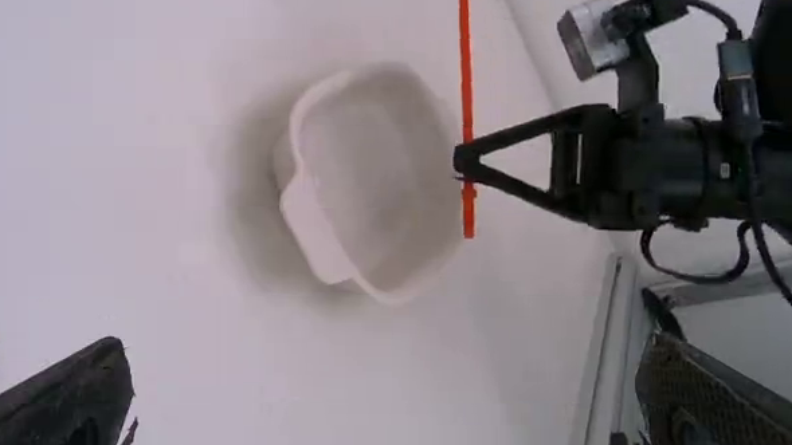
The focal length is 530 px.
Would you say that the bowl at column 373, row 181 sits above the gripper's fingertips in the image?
yes
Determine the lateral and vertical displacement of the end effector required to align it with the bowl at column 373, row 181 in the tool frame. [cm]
0.8 left, 11.0 down
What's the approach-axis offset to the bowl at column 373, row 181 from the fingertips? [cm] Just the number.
28.7
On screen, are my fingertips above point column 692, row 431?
yes
